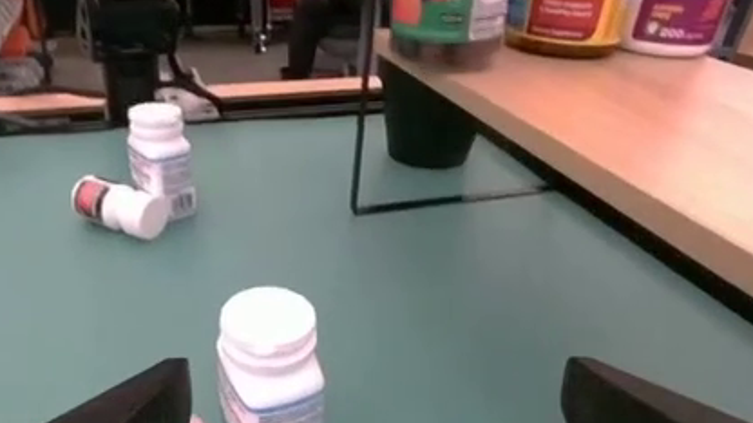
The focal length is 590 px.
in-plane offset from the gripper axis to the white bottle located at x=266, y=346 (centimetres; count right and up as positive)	-3.1, -4.9
